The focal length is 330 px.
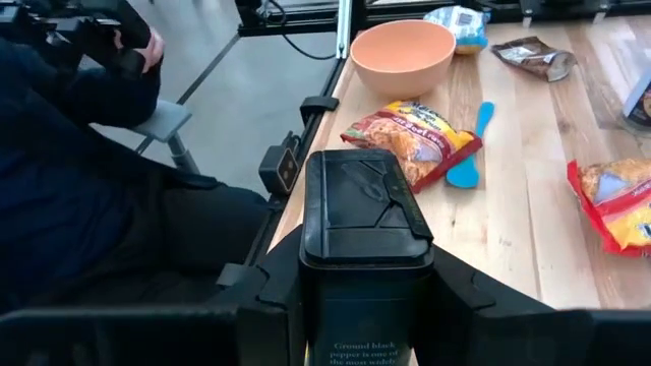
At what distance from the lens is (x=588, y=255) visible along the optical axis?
0.310 meters

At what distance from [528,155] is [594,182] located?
82mm

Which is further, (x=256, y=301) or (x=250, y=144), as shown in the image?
(x=250, y=144)

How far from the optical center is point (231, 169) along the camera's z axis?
1749 mm

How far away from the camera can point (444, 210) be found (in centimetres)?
37.0

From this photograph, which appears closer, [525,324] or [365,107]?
[525,324]

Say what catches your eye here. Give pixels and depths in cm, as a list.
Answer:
- black pepper tin (363, 244): 7.6 cm

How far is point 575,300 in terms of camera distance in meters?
0.287

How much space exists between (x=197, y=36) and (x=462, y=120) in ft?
10.318

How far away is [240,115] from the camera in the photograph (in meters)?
2.058

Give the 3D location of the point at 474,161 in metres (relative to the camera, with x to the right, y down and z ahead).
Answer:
(0.182, -0.028, 0.404)

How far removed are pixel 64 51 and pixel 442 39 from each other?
493mm

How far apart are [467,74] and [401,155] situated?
0.246 m

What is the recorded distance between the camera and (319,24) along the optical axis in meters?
0.707

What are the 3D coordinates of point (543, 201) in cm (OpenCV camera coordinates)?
(23.5, 1.9, 35.5)

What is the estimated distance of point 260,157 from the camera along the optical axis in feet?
5.795

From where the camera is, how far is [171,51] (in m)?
2.877

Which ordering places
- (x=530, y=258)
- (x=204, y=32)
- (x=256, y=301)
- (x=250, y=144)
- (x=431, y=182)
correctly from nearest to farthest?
(x=256, y=301) < (x=530, y=258) < (x=431, y=182) < (x=250, y=144) < (x=204, y=32)
